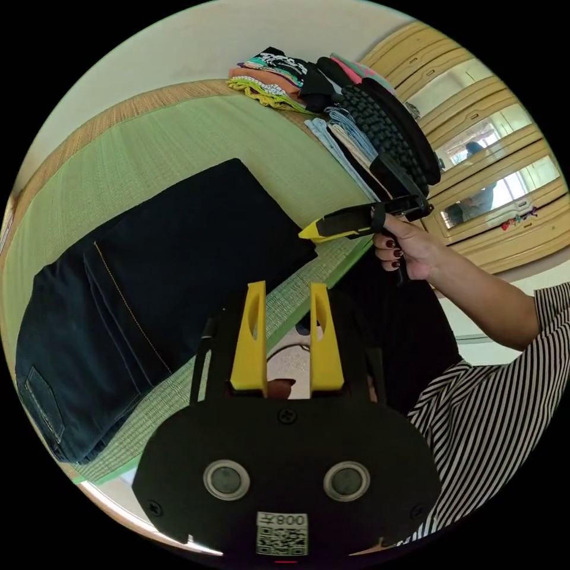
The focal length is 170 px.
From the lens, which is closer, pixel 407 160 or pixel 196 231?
pixel 196 231

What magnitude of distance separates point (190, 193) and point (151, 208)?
3.12 inches

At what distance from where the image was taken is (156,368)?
0.187 m

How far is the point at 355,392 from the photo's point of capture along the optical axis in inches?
2.29

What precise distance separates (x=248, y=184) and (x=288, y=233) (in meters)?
0.138

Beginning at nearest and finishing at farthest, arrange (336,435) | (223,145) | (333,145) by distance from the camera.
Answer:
(336,435), (223,145), (333,145)

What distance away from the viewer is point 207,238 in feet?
0.822

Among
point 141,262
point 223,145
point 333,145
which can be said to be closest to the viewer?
point 141,262

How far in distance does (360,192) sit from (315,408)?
637mm

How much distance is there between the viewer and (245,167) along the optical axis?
301 mm

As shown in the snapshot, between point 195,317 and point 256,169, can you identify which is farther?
point 256,169

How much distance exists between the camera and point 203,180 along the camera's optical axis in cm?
26.4

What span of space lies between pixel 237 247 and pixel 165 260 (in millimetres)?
122

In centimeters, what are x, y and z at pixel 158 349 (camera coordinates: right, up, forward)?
(-19.5, -8.8, 19.5)

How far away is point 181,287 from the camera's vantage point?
225mm

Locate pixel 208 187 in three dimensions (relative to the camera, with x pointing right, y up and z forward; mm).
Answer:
(-155, 199, 266)

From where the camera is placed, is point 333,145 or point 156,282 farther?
point 333,145

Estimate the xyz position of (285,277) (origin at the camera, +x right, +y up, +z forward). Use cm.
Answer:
(-0.7, 2.3, 30.0)

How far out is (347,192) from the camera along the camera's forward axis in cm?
46.1

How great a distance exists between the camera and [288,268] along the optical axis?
0.980ft

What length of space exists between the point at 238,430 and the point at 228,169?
40.4cm

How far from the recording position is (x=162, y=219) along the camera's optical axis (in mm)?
227

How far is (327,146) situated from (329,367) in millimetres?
740
